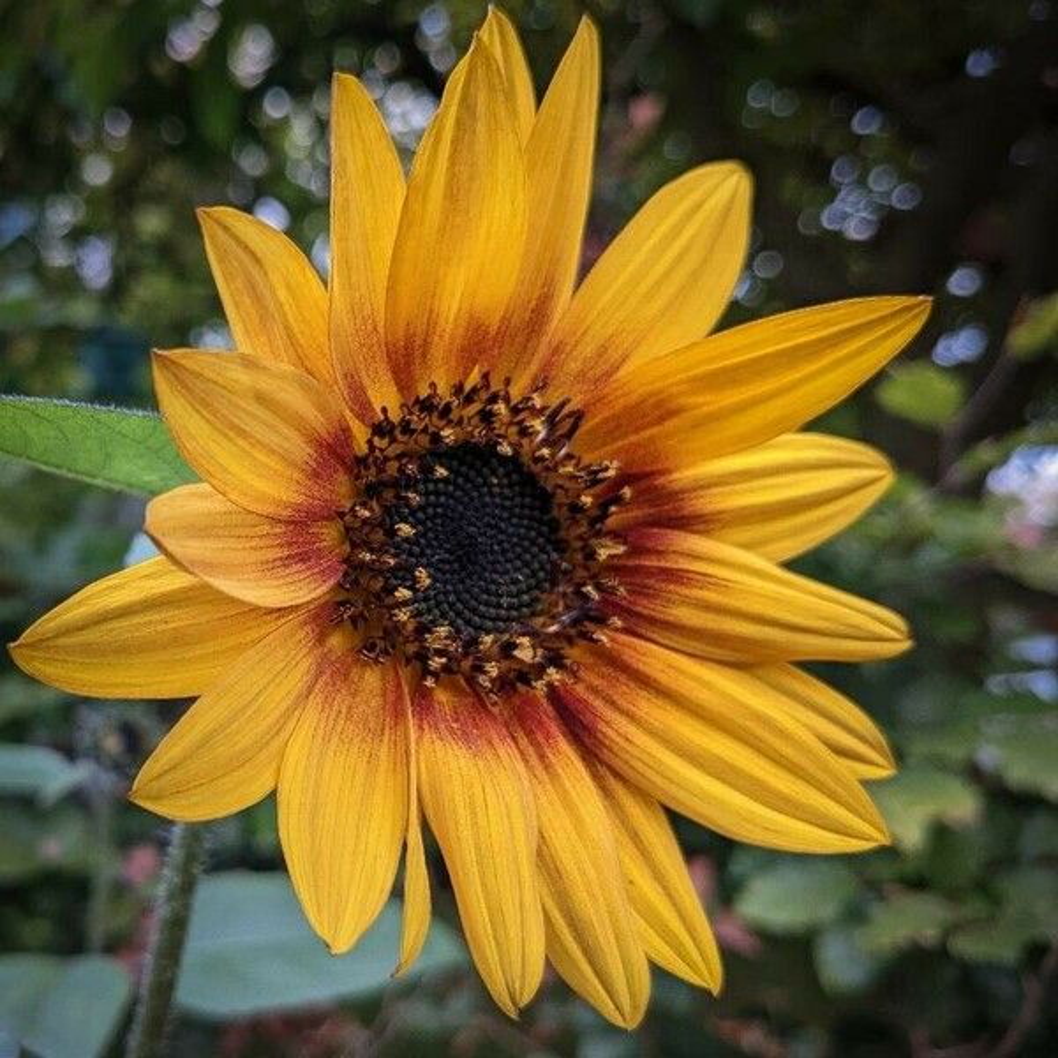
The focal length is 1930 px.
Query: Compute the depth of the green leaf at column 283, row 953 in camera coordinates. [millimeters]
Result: Its depth is about 333 millimeters.
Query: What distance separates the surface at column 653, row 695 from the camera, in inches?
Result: Depth: 11.4 inches.
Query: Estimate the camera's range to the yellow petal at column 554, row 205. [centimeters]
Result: It's roughly 26.8 centimeters from the lens.
